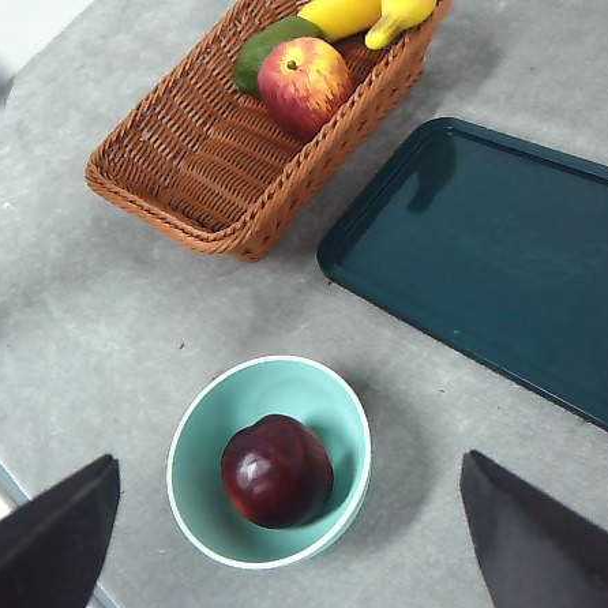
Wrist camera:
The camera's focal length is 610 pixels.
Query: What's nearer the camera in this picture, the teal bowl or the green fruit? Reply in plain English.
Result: The teal bowl is nearer.
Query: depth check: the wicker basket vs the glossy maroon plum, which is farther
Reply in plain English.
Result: The wicker basket is the farther one.
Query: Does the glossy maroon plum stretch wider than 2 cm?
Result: Yes
